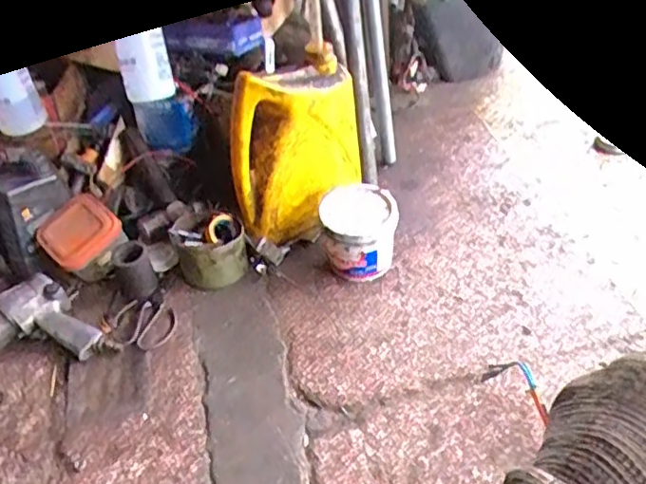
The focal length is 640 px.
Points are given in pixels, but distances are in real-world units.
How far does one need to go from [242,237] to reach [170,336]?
19.8 cm

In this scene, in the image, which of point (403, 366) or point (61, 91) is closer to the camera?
point (403, 366)

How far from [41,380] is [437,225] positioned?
2.314ft

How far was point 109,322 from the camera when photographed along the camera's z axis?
103.7 centimetres

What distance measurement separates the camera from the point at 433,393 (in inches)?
35.33

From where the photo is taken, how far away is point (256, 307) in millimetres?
1037

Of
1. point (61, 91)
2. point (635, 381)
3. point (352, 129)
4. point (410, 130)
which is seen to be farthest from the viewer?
point (410, 130)

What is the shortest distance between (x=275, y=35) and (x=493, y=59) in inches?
22.62

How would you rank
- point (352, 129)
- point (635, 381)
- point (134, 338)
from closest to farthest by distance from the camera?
point (635, 381), point (134, 338), point (352, 129)

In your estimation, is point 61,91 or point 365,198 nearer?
point 365,198

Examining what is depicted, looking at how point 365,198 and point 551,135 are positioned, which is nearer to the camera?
point 365,198

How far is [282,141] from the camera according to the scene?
1.05 metres

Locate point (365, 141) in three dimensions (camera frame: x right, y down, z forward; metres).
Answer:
(0.077, -0.183, 1.174)

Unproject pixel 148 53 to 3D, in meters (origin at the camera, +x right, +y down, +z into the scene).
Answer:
(-0.282, -0.305, 1.042)

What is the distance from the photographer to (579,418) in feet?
0.73

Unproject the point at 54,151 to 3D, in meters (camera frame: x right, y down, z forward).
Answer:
(-0.512, -0.173, 1.229)

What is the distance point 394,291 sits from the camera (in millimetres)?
1047

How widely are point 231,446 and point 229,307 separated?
25.1cm

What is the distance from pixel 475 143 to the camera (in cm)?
135.8

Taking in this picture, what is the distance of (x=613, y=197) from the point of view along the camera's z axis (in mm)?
1196

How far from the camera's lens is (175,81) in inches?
45.72

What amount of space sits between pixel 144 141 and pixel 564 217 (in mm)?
819

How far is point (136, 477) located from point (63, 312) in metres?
0.37
